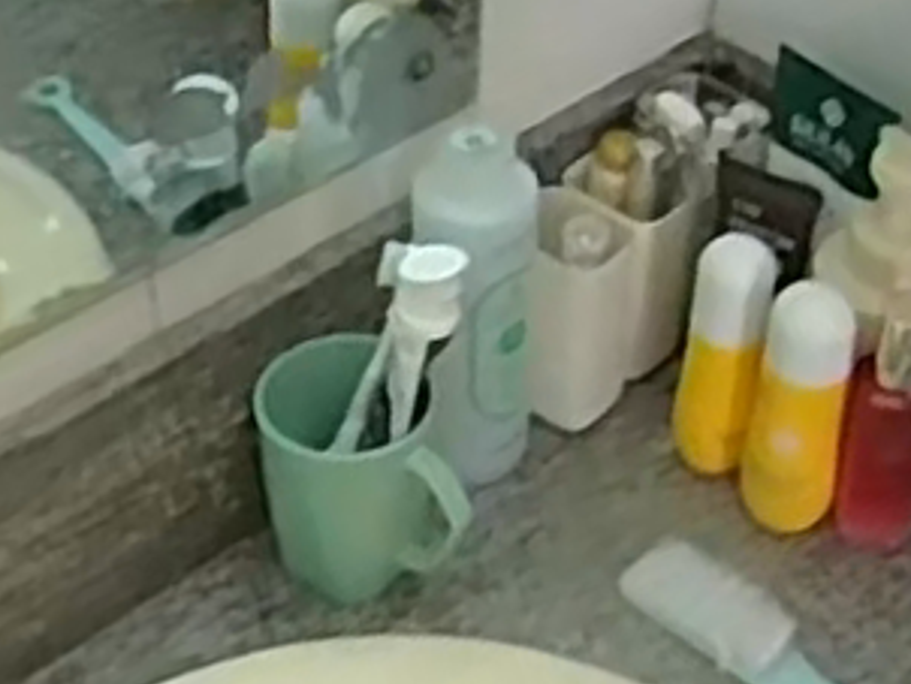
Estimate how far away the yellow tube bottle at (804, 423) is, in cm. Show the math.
Endpoints: (817, 280), (779, 536)
Real size ≈ 13.4 cm
Size in pixels = √((817 − 779)² + (536 − 280)²) = 259 px
Focal length ≈ 1780 px
Depth = focal length × real size ÷ size in pixels = 1780 × 13.4 ÷ 259 = 92.1 cm
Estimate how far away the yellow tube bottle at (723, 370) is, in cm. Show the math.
Endpoints: (745, 234), (696, 474)
Real size ≈ 13.0 cm
Size in pixels = √((745 − 696)² + (474 − 234)²) = 245 px
Depth = focal length × real size ÷ size in pixels = 1780 × 13.0 ÷ 245 = 94.4 cm
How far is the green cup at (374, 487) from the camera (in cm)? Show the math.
Endpoints: (288, 349), (396, 582)
Real size ≈ 12.7 cm
Size in pixels = √((396 − 288)² + (582 − 349)²) = 257 px
Depth = focal length × real size ÷ size in pixels = 1780 × 12.7 ÷ 257 = 88.0 cm
